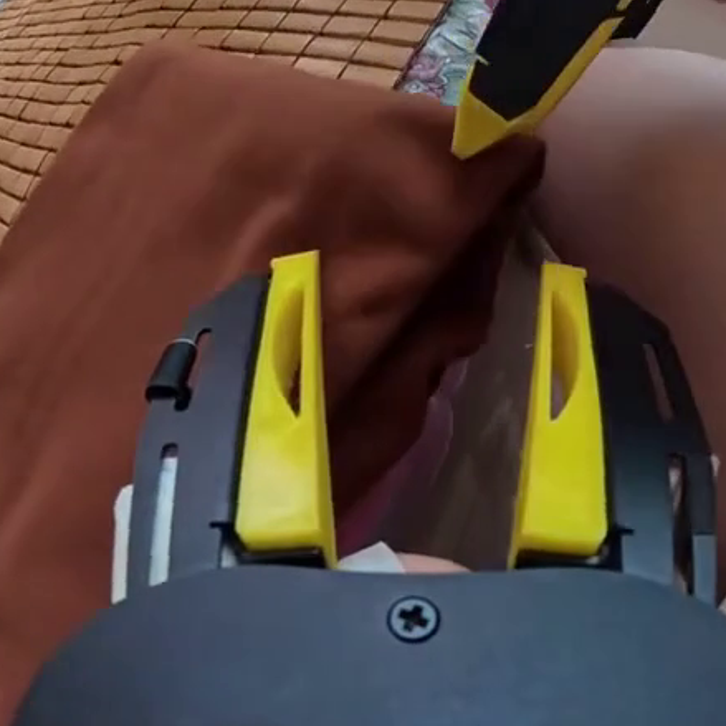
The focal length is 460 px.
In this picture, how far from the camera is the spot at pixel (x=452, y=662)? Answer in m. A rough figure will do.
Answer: 0.05 m from the camera.
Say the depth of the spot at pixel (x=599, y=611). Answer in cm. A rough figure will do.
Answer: Roughly 5 cm from the viewpoint.
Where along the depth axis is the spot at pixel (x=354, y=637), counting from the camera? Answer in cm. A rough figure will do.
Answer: Its depth is about 5 cm.
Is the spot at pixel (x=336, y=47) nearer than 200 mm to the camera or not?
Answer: No
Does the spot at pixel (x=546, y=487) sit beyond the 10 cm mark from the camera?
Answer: No
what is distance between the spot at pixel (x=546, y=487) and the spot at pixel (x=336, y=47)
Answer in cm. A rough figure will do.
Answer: Close to 31 cm.
